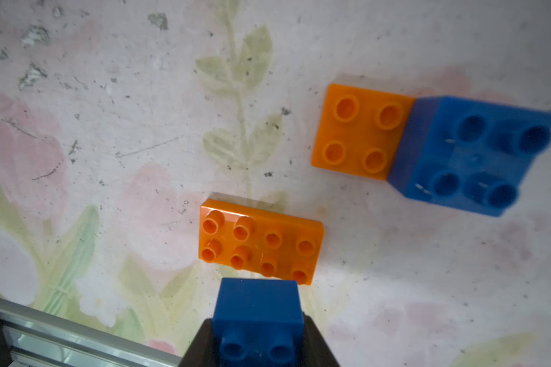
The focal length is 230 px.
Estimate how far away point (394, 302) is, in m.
0.13
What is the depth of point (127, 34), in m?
0.11
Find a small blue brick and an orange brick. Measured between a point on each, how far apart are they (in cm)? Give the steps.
Small blue brick: at (258, 325), depth: about 8.0 cm
Orange brick: at (267, 243), depth: about 11.4 cm
Difference across the image: about 2.2 cm
Depth difference = 11.4 - 8.0 = 3.4 cm
Straight-line distance = sqrt(difference across the image^2 + depth difference^2) = sqrt(2.2^2 + 3.4^2) = 4.0 cm
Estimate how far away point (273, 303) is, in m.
0.09
